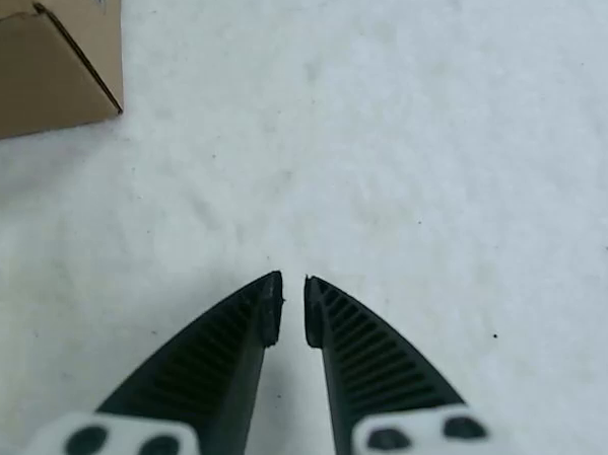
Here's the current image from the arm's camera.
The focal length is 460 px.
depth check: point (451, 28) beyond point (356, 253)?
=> yes
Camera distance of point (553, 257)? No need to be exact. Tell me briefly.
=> Around 16 centimeters.
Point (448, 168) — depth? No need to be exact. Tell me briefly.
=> I'd say 17 centimeters.
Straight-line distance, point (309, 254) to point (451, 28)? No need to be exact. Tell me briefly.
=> 11 centimeters or so.
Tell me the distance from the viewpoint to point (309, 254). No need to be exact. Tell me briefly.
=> I'd say 16 centimeters.
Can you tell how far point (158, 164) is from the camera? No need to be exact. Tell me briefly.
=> About 18 centimeters.
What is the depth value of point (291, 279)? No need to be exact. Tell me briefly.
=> Looks like 16 centimeters.
